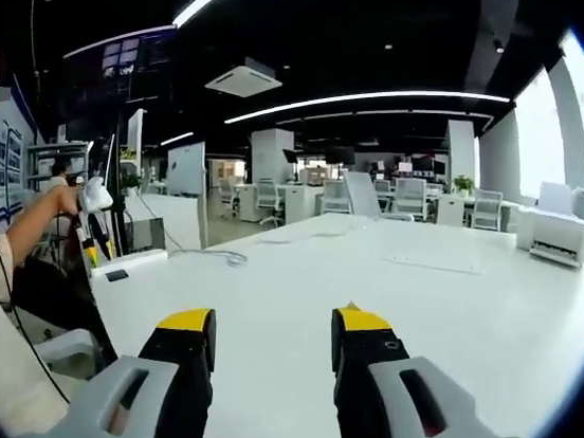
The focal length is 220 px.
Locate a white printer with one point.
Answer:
[559,235]

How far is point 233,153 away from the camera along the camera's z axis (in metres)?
4.98

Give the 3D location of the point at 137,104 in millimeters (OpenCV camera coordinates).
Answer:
(-595, -446, 625)

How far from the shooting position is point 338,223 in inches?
39.65

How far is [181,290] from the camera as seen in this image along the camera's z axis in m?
0.37

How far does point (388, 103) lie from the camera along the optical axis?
4.11 m

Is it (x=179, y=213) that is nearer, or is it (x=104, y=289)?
(x=104, y=289)

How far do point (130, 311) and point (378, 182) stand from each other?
5532mm

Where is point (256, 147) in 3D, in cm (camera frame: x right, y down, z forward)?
(-80.8, -165.6, 493.7)

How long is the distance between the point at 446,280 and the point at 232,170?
16.889 feet

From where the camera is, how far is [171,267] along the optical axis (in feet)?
1.54

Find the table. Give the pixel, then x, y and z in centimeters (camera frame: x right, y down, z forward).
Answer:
(411, 300), at (22.1, 15.2, 34.9)

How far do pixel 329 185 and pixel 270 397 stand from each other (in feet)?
12.27

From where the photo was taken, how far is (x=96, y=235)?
15.99 inches

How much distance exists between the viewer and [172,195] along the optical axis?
2705 millimetres

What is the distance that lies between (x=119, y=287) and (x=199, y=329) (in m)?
0.41

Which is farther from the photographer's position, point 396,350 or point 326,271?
point 326,271

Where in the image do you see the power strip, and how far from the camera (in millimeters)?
[137, 260], 455 millimeters

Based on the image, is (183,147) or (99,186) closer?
(99,186)

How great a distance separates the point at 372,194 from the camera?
1.73 meters
